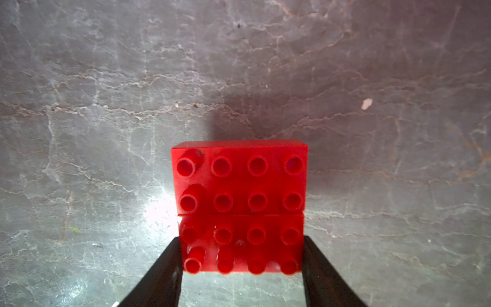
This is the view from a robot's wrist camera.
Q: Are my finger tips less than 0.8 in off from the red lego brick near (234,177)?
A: no
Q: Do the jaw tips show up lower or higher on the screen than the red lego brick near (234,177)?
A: lower
